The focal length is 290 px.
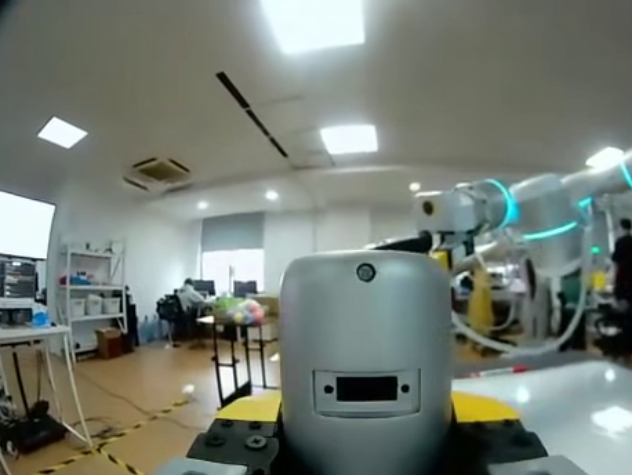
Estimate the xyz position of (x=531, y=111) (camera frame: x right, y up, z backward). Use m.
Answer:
(2.102, 1.395, -2.191)

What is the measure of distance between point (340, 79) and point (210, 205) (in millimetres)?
3524

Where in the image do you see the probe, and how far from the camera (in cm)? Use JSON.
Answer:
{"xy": [366, 383], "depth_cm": 6.6}

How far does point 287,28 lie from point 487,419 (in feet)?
6.946

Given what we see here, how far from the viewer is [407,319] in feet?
0.225

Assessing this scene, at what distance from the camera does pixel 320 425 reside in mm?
65

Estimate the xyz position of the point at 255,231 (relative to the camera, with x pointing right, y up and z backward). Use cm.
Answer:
(-110.4, 12.5, -529.4)

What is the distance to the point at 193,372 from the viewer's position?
2926 mm

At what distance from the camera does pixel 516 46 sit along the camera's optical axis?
58.13 inches

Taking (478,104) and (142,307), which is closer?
(478,104)

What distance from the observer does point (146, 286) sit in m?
4.403

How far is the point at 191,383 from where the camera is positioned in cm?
254.6

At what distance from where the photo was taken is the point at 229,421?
0.248 ft

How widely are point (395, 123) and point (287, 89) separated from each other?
1.225m

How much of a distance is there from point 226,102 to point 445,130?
2318mm

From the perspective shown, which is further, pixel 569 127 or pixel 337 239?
pixel 337 239

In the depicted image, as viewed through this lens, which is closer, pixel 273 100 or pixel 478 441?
pixel 478 441

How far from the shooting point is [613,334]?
1.216 meters
